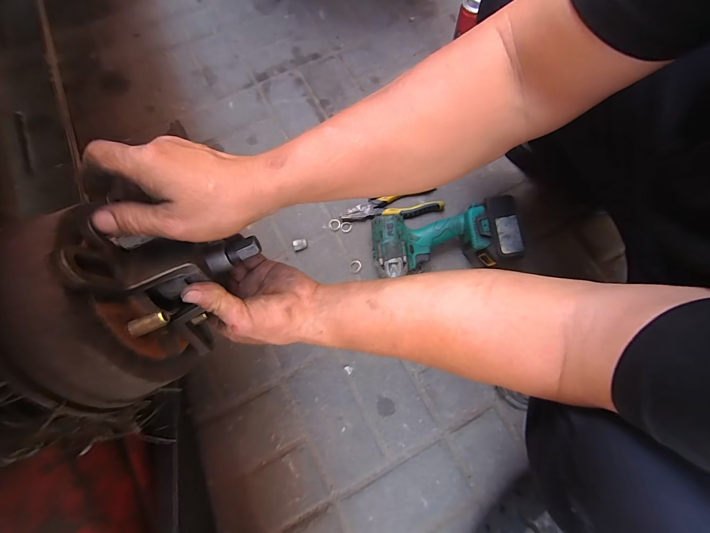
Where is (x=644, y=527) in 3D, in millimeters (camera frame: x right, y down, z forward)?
(154, 139, 167)

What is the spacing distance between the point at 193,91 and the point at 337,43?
34.7 centimetres

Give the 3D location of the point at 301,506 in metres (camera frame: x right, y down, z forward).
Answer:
(-0.080, 0.361, 0.472)

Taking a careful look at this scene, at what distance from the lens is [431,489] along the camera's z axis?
475 millimetres

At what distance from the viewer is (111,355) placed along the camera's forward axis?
0.21m

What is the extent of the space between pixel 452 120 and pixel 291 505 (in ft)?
1.81

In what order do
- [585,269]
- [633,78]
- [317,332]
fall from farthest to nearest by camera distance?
1. [585,269]
2. [317,332]
3. [633,78]

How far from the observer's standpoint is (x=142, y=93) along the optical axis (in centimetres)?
68.9

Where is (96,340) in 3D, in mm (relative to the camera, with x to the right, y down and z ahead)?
(-173, 49, 210)

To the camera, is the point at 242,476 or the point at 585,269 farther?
the point at 585,269

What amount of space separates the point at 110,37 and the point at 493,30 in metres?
0.95

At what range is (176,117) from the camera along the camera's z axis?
672 millimetres

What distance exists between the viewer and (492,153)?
0.26 m

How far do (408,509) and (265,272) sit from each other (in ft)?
1.39

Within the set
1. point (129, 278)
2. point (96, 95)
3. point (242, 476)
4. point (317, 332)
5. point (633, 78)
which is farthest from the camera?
point (96, 95)

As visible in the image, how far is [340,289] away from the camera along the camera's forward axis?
296 millimetres

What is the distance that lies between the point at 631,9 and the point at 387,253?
388mm

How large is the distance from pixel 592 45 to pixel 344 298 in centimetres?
23.9

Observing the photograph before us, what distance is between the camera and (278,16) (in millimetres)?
757

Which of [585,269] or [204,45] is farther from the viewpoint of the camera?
[204,45]

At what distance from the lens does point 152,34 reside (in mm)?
741

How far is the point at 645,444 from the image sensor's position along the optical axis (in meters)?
0.17
